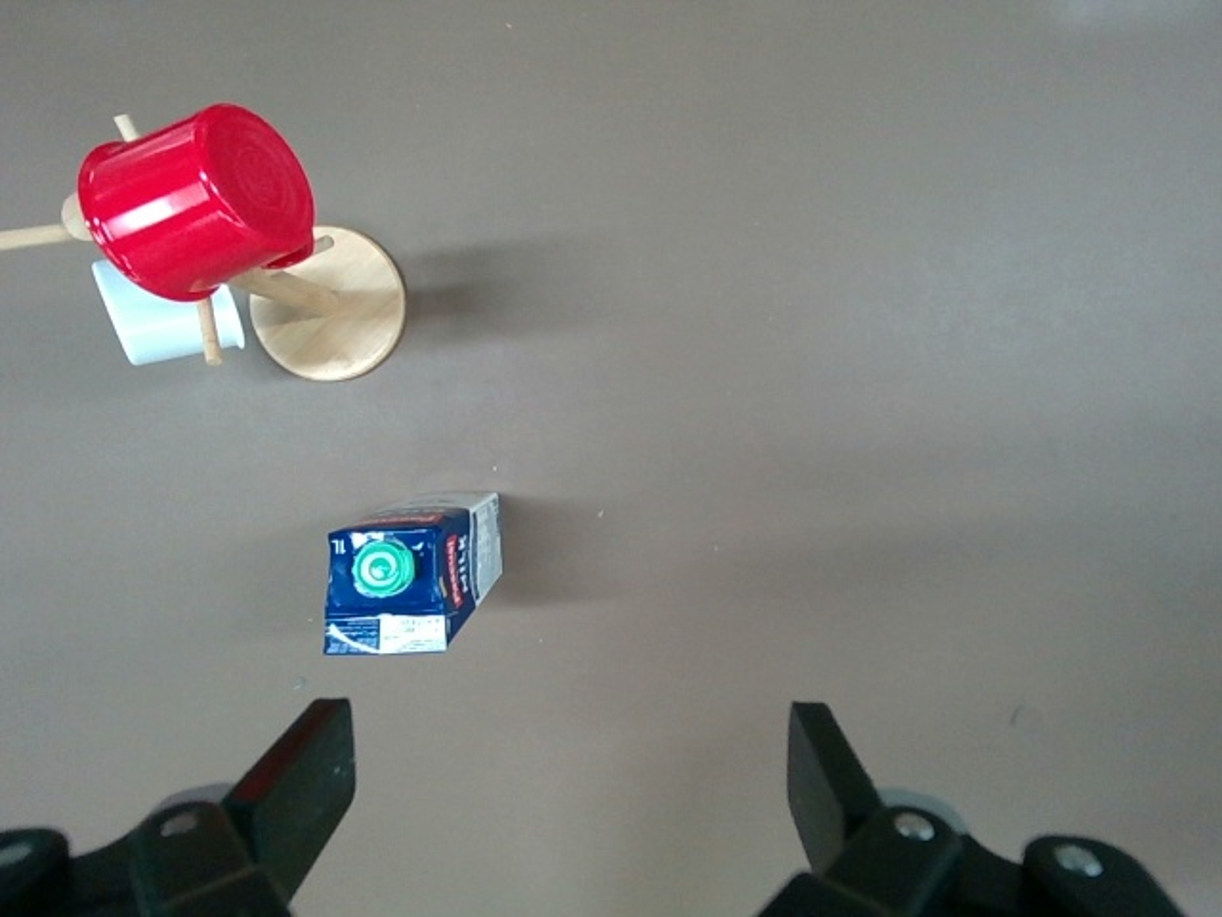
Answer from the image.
What's the overall length of the red cup at [201, 201]? Use millimeters. -> 94
